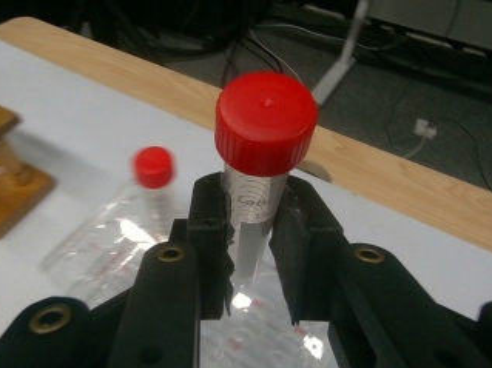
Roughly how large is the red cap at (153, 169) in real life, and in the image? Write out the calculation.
True size ~ 2.1 cm
Edges: (151, 146), (156, 188)
Apparent size = sqrt((156 - 151)**2 + (188 - 146)**2) = 42 px
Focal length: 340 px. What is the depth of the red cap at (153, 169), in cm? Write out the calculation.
Distance = focal length * true size / apparent size = 340 * 2.1 / 42 = 17.0 cm
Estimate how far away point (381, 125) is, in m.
1.339
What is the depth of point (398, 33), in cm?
174.2
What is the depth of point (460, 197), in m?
0.342
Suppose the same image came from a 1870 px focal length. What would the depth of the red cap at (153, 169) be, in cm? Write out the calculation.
Distance = focal length * true size / apparent size = 1870 * 2.1 / 42 = 93.5 cm
